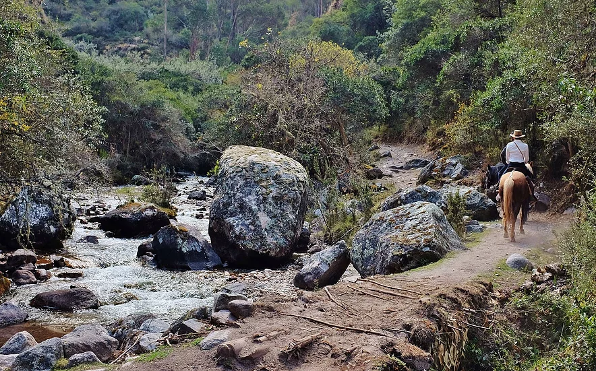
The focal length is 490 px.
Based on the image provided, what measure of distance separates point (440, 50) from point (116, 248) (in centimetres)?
1961

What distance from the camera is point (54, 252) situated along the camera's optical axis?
1344cm

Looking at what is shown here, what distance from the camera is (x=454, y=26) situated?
26906 mm

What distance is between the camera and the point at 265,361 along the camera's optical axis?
15.5 ft

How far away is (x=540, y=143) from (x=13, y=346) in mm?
13835

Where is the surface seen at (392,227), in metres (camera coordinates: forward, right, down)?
(9.10, 1.75, 0.78)

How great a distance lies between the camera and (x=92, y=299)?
927 centimetres

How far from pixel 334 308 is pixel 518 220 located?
26.1ft

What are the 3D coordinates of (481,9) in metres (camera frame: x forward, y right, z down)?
(25.59, 9.53, -9.12)

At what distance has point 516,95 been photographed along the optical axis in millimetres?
14047

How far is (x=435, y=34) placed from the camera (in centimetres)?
2741

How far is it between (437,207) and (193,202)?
1387 centimetres

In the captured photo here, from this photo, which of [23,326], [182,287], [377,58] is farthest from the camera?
[377,58]

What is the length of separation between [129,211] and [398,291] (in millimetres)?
11680

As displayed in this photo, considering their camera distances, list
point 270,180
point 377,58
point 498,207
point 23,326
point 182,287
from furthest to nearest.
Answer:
point 377,58
point 498,207
point 270,180
point 182,287
point 23,326

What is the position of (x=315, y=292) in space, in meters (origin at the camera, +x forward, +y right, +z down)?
(6.60, 0.23, 1.43)

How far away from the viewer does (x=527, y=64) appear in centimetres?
1270

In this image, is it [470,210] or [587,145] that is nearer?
[587,145]

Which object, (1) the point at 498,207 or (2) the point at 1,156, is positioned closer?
(2) the point at 1,156

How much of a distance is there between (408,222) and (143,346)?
517cm

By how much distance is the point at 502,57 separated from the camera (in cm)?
1580

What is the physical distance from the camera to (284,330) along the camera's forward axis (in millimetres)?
5305

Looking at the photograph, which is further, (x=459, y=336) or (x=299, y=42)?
(x=299, y=42)
